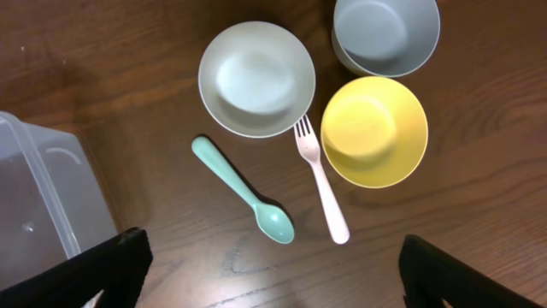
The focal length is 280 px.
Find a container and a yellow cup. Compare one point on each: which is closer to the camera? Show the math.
Container: at (55, 219), depth: about 20.8 cm
Yellow cup: at (374, 121), depth: about 33.7 cm
Depths: 20.8 < 33.7
Answer: container
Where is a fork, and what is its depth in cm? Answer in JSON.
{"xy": [304, 135], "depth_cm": 33.0}
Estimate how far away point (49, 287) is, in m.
0.057
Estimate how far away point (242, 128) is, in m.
0.309
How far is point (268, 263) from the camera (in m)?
0.329
